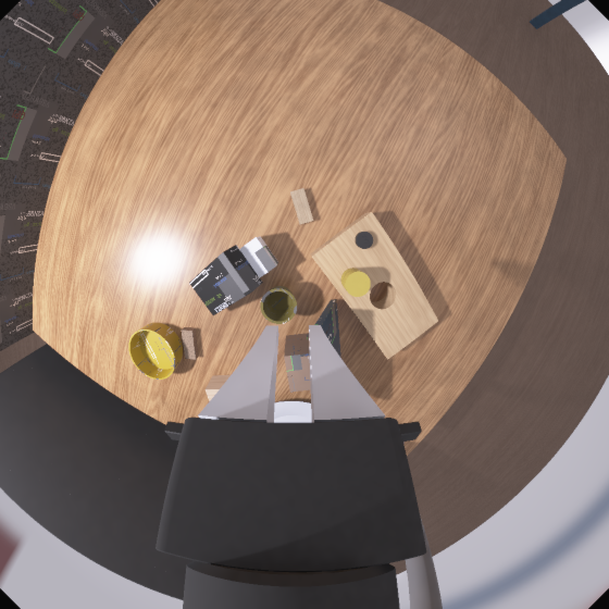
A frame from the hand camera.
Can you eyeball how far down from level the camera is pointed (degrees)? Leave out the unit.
74
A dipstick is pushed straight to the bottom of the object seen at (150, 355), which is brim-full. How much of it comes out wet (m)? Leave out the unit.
0.034
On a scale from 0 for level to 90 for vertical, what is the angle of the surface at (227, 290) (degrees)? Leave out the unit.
29
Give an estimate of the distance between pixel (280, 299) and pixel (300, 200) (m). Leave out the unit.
0.165
